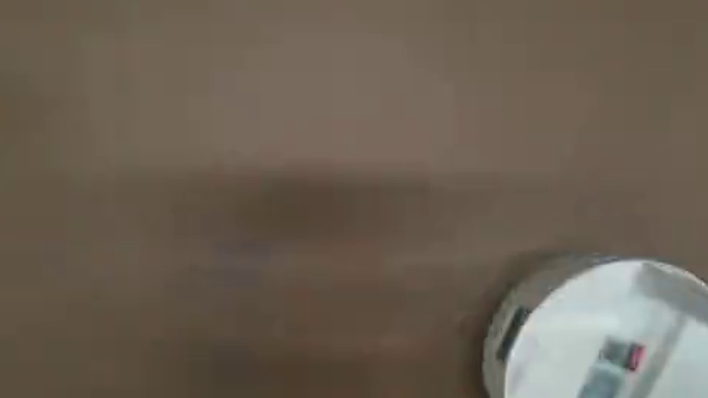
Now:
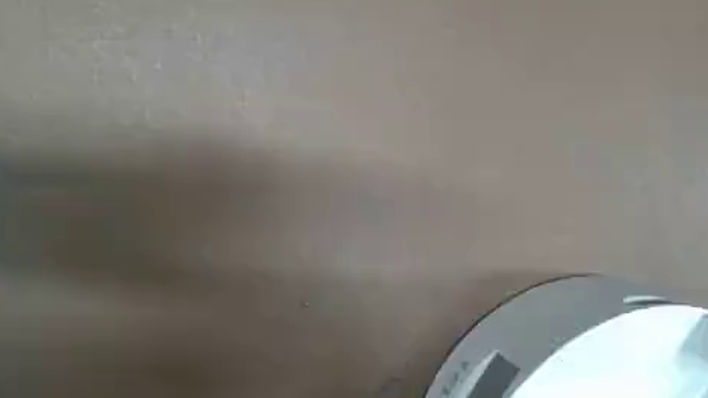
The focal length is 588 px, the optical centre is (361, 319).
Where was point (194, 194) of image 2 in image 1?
[335, 240]
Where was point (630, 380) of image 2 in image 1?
[605, 310]
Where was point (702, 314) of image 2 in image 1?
[644, 265]
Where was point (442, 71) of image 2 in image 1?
[463, 145]
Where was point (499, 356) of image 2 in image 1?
[521, 305]
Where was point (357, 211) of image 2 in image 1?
[426, 233]
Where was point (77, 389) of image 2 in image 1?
[290, 350]
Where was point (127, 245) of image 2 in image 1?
[306, 272]
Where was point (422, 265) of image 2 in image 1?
[471, 257]
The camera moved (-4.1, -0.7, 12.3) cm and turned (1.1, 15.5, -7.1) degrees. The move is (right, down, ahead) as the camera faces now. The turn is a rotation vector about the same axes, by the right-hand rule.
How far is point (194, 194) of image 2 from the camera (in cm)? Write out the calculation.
Match in image 1: (335, 240)
Lens distortion: small
Corrected for the turn = (335, 240) rotated by (-1.1, -15.5, 7.1) degrees = (180, 235)
Shift in y = 235 - 194 = 41 px
Pixels from centre = 235 - 319 = -84 px
Depth = (focal length · move down - pixels from centre · move ahead) / shift = (588 · (-0.7) - (-84) · 12.3) / 41 = (-411.6 - (-1033.2)) / 41 = 621.6 / 41 = 15.2 cm
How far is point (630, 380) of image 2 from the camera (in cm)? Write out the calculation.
Match in image 1: (605, 310)
Lens distortion: small
Corrected for the turn = (605, 310) rotated by (-1.1, -15.5, 7.1) degrees = (433, 340)
Shift in x = 433 - 630 = -197 px
Pixels from centre = 433 - 361 = 72 px
Depth = (focal length · move right - pixels from centre · move ahead) / shift = (588 · (-4.1) - 72 · 12.3) / (-197) = (-2410.8 - 885.6) / (-197) = -3296.4 / (-197) = 16.7 cm
